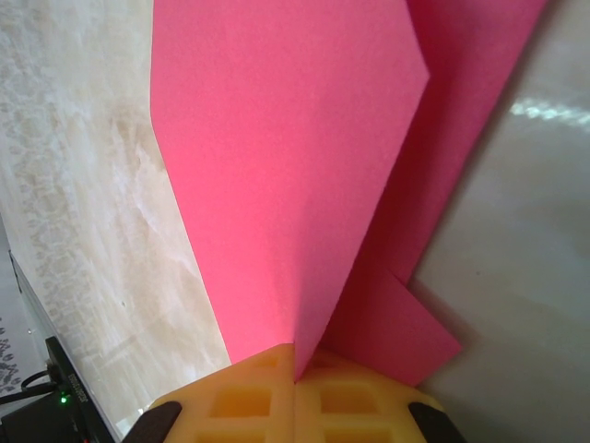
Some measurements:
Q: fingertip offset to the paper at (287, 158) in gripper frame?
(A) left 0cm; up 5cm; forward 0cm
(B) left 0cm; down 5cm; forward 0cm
A

